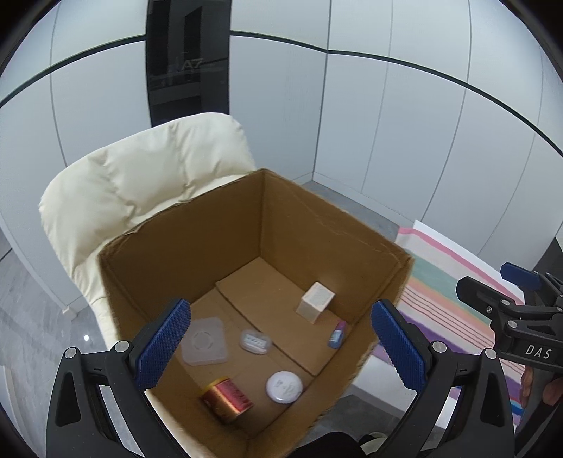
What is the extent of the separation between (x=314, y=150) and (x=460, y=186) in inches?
41.50

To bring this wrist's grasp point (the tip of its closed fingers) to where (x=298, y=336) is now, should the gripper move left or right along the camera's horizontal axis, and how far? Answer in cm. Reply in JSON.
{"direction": "right", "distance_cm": 3.5}

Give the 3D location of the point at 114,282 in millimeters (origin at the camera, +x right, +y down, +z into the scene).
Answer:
(-214, 58, 215)

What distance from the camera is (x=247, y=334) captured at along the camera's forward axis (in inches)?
13.26

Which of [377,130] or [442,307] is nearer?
[442,307]

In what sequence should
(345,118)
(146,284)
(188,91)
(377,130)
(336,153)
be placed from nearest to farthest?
(146,284)
(188,91)
(377,130)
(345,118)
(336,153)

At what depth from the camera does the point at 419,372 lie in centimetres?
5.3

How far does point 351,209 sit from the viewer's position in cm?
141.9

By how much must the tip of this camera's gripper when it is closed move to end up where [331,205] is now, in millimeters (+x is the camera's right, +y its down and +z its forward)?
(73, -80, 162)

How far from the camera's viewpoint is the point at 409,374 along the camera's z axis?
59 millimetres

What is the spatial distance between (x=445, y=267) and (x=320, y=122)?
1.297 m

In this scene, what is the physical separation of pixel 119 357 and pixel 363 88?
4.808ft

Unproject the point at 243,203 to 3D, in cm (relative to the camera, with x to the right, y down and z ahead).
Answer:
(-6.1, -5.8, 35.6)

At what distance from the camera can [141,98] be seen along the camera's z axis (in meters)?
0.549

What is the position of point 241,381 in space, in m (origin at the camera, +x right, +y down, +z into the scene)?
(-0.062, 0.233, 0.290)

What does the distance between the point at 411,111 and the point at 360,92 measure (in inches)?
13.61

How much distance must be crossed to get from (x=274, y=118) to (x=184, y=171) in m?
0.838

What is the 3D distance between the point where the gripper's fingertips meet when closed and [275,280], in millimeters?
323

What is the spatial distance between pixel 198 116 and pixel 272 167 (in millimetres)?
890

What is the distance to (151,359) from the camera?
0.206 feet

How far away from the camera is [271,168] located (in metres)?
1.288

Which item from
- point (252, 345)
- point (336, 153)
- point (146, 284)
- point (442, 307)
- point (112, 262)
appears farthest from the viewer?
point (336, 153)

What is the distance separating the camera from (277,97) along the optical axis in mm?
1001

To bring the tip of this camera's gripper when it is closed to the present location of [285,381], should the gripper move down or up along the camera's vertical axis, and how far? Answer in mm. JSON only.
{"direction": "down", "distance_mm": 189}

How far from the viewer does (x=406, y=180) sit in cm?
113.1

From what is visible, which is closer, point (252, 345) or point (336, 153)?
point (252, 345)
